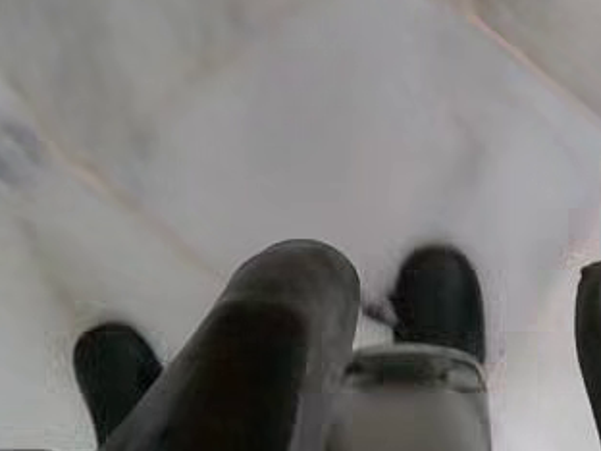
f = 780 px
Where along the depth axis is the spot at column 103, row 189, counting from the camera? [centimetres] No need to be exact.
69
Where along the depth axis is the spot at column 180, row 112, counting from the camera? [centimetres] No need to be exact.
67
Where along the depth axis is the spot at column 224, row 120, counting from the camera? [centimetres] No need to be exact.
66
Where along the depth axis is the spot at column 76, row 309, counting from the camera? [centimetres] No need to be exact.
70
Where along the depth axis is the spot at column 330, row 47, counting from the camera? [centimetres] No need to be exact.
64
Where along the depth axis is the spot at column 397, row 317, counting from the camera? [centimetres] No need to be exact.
63
